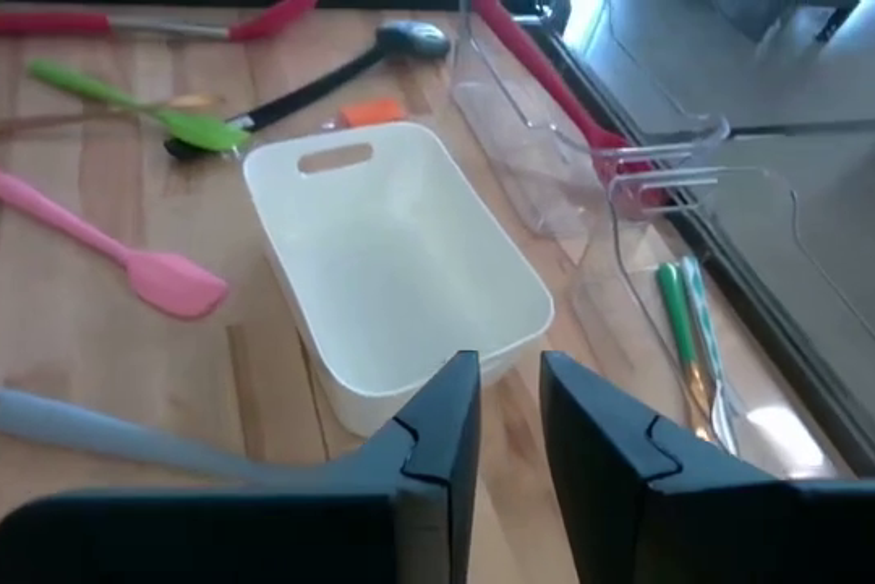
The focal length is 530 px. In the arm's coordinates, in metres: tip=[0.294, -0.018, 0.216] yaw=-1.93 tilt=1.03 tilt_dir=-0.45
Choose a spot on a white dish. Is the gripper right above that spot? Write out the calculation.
White dish: at (392, 258)
Where the gripper would land: (425, 578)
Error right in the image: about -0.038 m
Error up in the image: about 0.221 m
Image right, in the arm's axes = (cos(yaw), sin(yaw)) = (cos(-1.93), sin(-1.93)) = (-0.352, -0.936)
Image up, in the arm's axes = (-sin(yaw), cos(yaw)) = (0.936, -0.352)
Move = error right * image right + error up * image up = -0.038 * (-0.352, -0.936) + 0.221 * (0.936, -0.352) = (0.220, -0.042) m
New position = tip + move = (0.294, -0.018) + (0.220, -0.042) = (0.514, -0.060) m
Length of the move = sqrt(0.220^2 + (-0.042)^2) = 0.224 m
Lined up (within 0.02 m)? 0.224 >= 0.02, so no
